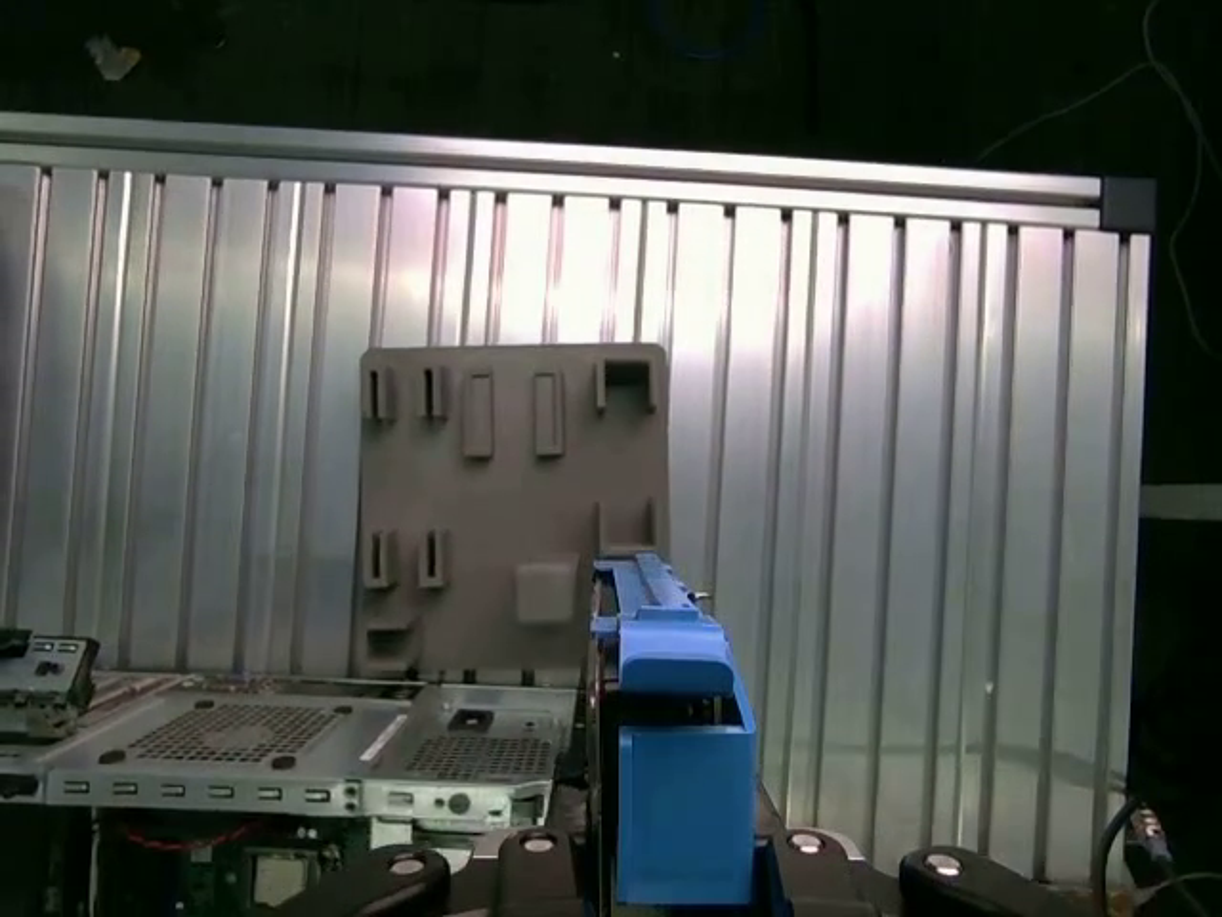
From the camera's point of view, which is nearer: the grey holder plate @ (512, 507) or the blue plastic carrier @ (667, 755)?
The blue plastic carrier, I think.
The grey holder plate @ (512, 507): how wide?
Close to 20.5 cm.
